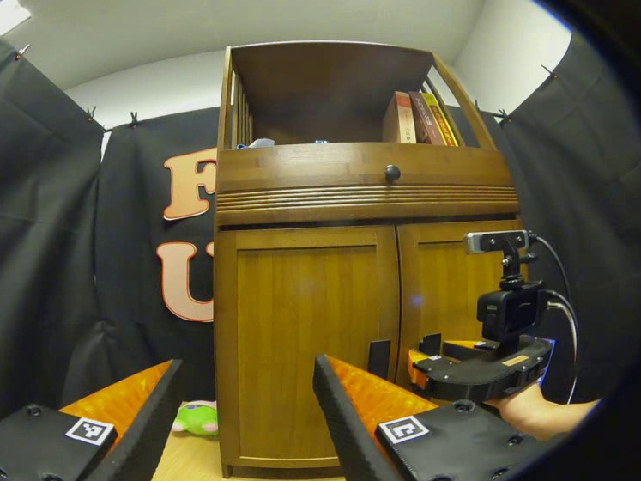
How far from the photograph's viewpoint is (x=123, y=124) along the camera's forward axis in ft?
3.358

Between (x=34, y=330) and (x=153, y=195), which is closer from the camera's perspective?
(x=34, y=330)

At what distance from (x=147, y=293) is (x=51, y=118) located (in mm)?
918

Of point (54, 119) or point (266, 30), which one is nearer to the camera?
point (54, 119)

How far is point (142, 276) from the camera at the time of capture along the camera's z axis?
0.885m

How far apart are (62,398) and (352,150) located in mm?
1142

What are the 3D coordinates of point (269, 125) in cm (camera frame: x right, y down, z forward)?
(-16.0, -46.5, 89.2)

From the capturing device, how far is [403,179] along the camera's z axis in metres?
0.456

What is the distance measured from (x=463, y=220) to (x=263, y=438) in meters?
0.550

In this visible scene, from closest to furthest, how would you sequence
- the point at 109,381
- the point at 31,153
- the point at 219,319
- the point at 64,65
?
1. the point at 219,319
2. the point at 31,153
3. the point at 109,381
4. the point at 64,65

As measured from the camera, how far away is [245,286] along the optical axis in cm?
39.9

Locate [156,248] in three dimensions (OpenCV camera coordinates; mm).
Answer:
(-597, 37, 878)

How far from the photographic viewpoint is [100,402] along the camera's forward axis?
6.7cm

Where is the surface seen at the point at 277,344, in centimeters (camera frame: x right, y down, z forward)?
(-5.7, 18.0, 38.8)

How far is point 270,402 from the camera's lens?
1.206 ft

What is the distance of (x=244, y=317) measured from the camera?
15.30 inches

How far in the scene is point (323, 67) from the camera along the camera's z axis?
27.53 inches

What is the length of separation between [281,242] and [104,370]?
916 millimetres

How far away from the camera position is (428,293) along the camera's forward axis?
43.5 cm

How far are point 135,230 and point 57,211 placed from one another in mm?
337

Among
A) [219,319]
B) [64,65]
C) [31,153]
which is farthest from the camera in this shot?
[64,65]

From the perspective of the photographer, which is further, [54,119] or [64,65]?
[64,65]

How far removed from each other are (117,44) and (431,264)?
118.93 inches
